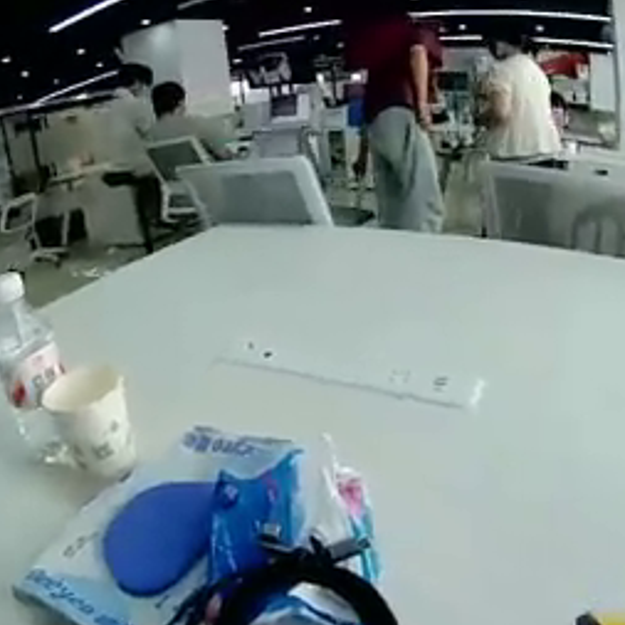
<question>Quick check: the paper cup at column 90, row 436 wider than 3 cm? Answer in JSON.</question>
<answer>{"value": true}</answer>
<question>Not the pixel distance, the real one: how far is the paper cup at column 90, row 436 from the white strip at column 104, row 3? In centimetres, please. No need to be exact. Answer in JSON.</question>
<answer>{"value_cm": 552}</answer>
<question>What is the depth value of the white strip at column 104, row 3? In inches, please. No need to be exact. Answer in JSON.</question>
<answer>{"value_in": 158}</answer>
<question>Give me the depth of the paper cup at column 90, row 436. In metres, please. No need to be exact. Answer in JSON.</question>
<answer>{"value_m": 0.41}</answer>
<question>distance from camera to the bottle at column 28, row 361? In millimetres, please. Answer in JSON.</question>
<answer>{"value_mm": 422}</answer>
